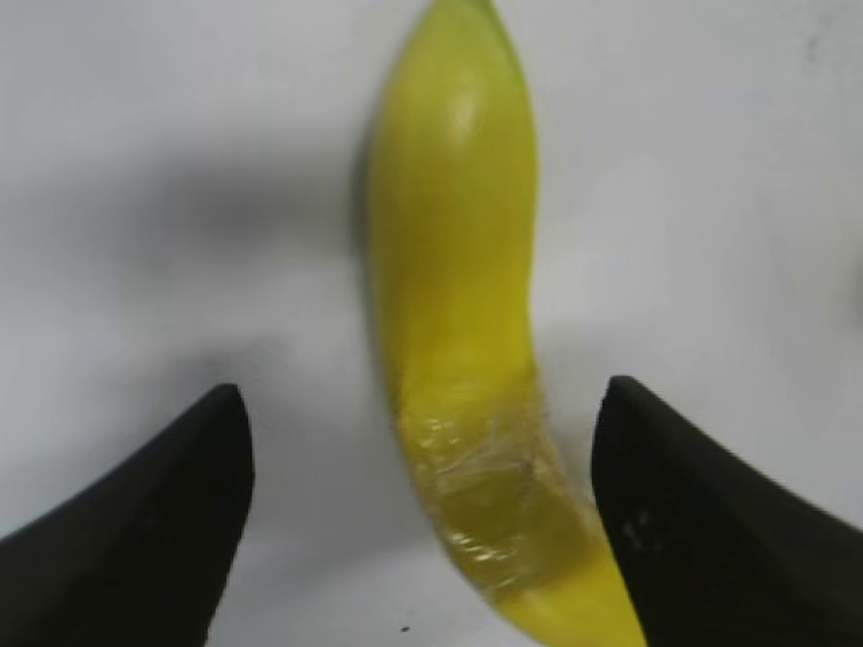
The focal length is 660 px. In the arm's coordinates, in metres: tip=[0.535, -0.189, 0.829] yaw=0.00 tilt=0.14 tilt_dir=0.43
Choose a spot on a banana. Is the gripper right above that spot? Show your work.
Banana: at (465, 363)
Spot straight below the gripper: (418, 399)
Gap right in the image ≈ 0.010 m
Gap up in the image ≈ 0.007 m
Image right, in the arm's axes = (cos(yaw), sin(yaw)) = (cos(0.00), sin(0.00)) = (1.000, 0.000)
Image up, in the arm's axes = (-sin(yaw), cos(yaw)) = (0.000, 1.000)
Move = gap right · image right + gap up · image up = 0.010 · (1.000, 0.000) + 0.007 · (0.000, 1.000) = (0.010, 0.007) m
Target = tip + move = (0.535, -0.189) + (0.010, 0.007) = (0.545, -0.182) m
Length of the move = √(0.010² + 0.007²) = 0.012 m
Lined up (within 0.02 m)? 0.012 < 0.02, so yes
